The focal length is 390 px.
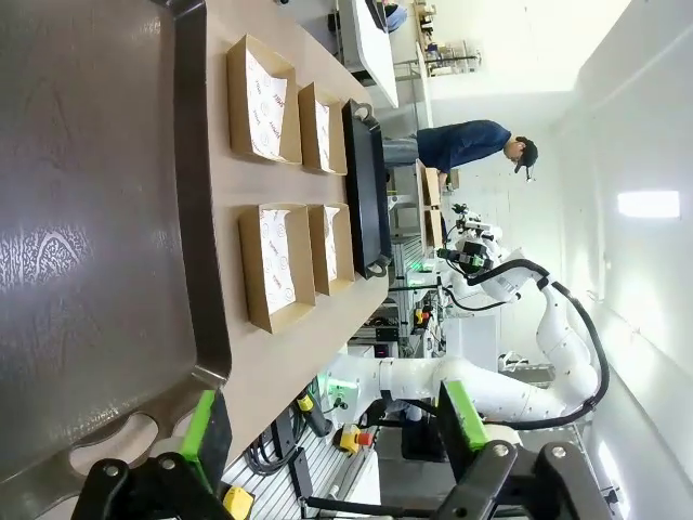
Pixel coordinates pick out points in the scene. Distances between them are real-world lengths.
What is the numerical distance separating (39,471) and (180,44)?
366mm

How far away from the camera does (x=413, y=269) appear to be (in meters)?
2.69

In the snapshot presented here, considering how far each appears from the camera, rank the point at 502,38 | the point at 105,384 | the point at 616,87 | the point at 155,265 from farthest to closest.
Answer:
the point at 502,38, the point at 616,87, the point at 155,265, the point at 105,384

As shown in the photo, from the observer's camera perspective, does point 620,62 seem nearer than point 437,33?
Yes

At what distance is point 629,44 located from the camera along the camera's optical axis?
227.6 centimetres

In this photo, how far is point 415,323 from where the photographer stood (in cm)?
261.0

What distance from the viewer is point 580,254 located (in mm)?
3844

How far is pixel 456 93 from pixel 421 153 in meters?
2.00

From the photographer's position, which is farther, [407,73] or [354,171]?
[407,73]

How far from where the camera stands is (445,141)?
2.09 m

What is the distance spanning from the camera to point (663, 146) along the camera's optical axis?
213.4 cm

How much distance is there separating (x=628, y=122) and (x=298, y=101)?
3.36 meters

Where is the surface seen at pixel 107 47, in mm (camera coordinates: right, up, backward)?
(-184, 169, -230)

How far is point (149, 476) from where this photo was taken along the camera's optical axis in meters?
0.08

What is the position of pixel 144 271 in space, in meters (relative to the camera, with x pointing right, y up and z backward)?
(-0.159, -0.005, -0.282)

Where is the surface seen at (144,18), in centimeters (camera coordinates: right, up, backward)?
(-17.6, 21.6, -26.3)

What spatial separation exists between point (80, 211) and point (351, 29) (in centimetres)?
117.2

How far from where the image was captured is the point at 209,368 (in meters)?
0.34

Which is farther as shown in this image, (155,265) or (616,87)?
(616,87)

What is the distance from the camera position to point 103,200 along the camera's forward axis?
0.792 feet

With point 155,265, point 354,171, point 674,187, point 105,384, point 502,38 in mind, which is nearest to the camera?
point 105,384

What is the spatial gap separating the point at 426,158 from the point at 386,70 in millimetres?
870

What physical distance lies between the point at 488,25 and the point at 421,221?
2.76 meters
